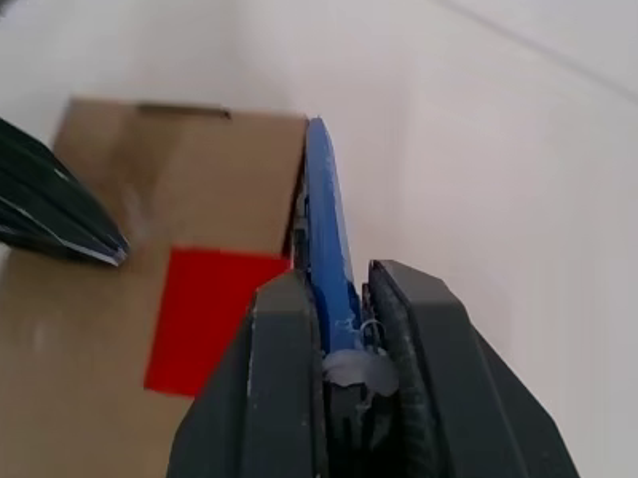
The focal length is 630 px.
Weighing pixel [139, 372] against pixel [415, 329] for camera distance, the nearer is pixel [415, 329].
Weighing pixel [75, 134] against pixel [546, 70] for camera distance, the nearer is pixel [75, 134].
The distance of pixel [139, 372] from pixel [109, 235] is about 4.0cm.
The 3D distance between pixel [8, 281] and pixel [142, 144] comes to 6.0cm.
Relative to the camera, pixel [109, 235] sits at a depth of 18.1cm.
